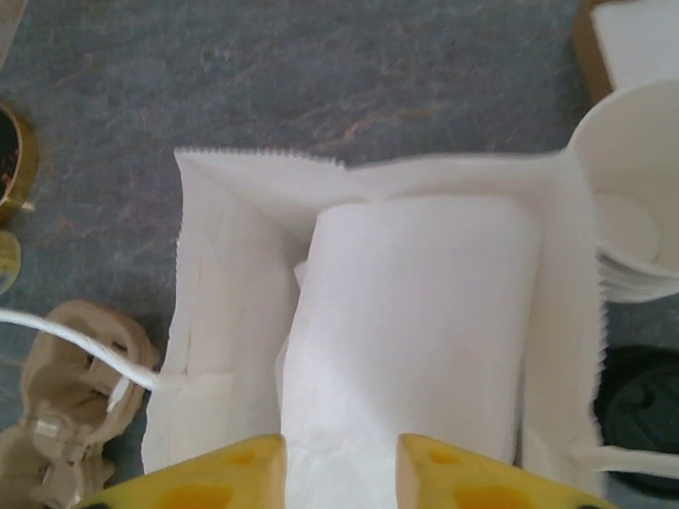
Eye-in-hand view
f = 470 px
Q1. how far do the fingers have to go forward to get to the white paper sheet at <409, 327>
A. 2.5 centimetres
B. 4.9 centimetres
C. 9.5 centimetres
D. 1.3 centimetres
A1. B

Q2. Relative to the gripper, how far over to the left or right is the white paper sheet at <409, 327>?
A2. Right 2.0 centimetres

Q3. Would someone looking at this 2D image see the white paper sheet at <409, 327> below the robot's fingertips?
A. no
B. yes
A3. A

